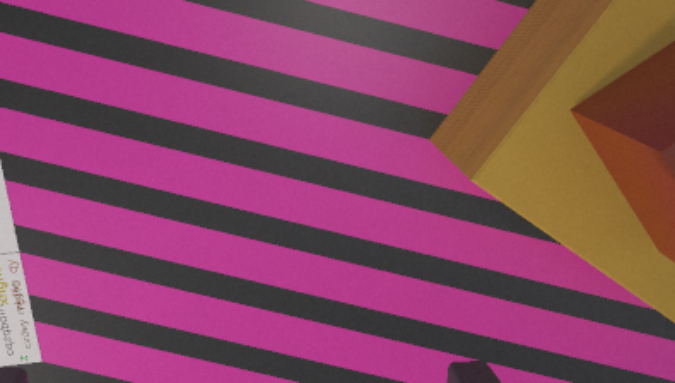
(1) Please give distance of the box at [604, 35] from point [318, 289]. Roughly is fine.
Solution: Straight line: 13 centimeters.
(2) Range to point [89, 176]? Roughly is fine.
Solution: I'd say 27 centimeters.
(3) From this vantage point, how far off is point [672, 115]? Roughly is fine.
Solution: 19 centimeters from the camera.
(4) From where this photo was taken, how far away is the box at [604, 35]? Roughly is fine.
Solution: The camera is 22 centimeters from the box at [604, 35].
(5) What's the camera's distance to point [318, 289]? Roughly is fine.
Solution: That's 29 centimeters.
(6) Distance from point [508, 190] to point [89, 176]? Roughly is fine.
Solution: My estimate is 14 centimeters.
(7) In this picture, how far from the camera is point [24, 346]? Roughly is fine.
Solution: It's roughly 28 centimeters from the lens.
